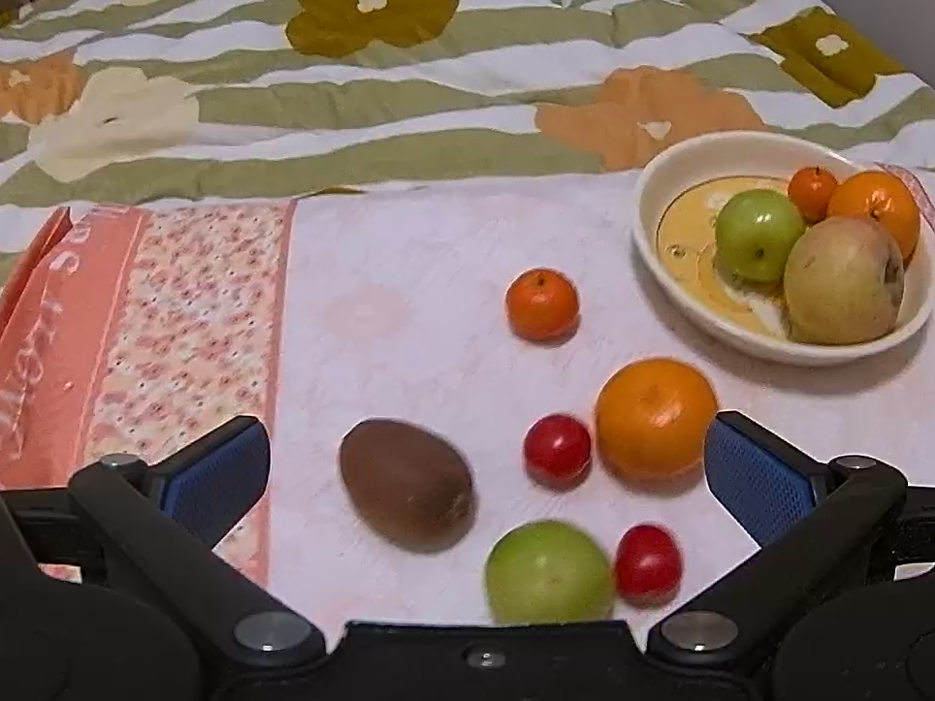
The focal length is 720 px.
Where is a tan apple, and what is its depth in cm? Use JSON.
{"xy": [838, 280], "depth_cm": 33.4}
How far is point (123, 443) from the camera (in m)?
0.340
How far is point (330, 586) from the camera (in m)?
0.291
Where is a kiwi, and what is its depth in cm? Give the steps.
Location: (404, 482)
Edges: (342, 441), (469, 526)
Apparent size = √((469 − 342)² + (526 − 441)²) = 153 px
True size ≈ 6.8 cm
Distance = focal length × true size / apparent size = 720 × 6.8 / 153 = 32.0 cm
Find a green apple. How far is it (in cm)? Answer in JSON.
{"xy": [757, 233], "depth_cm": 38.6}
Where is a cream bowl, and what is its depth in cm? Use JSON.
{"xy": [669, 177], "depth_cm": 45.8}
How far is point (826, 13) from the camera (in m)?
1.027
